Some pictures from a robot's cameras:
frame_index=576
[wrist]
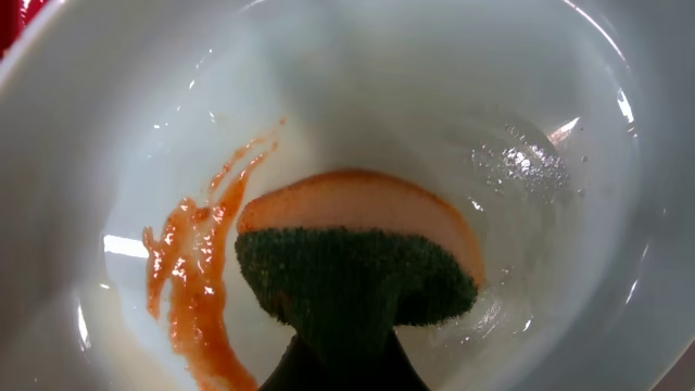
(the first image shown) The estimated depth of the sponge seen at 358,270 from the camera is 7.5 centimetres.
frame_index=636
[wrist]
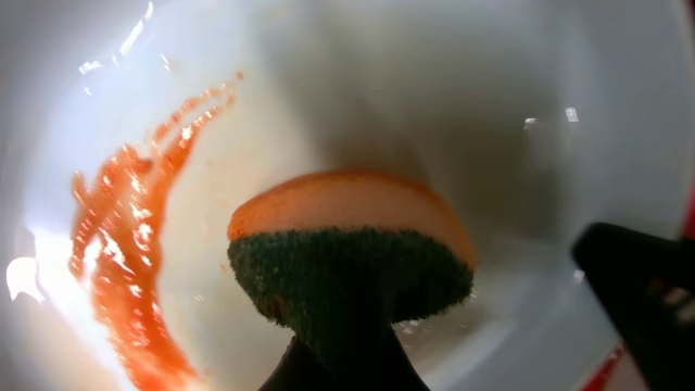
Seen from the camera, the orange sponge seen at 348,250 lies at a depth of 7.4 centimetres.
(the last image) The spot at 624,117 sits 10.0 centimetres from the camera.
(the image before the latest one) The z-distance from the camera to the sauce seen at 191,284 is 9.3 centimetres.
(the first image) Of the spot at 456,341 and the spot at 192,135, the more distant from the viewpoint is the spot at 456,341.
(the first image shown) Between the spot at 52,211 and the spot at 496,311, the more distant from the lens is the spot at 496,311.
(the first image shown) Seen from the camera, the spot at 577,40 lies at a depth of 8.5 centimetres.
